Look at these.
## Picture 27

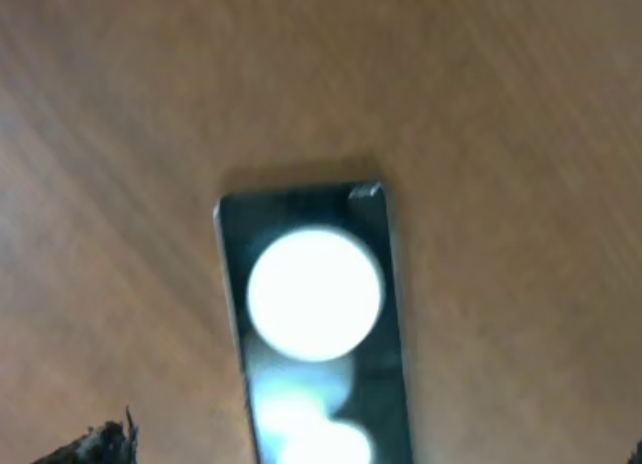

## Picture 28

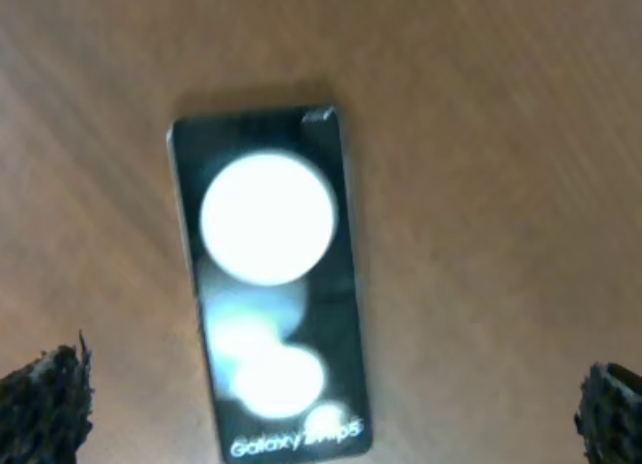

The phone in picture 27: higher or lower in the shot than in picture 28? lower
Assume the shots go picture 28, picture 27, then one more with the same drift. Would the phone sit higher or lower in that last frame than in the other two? lower
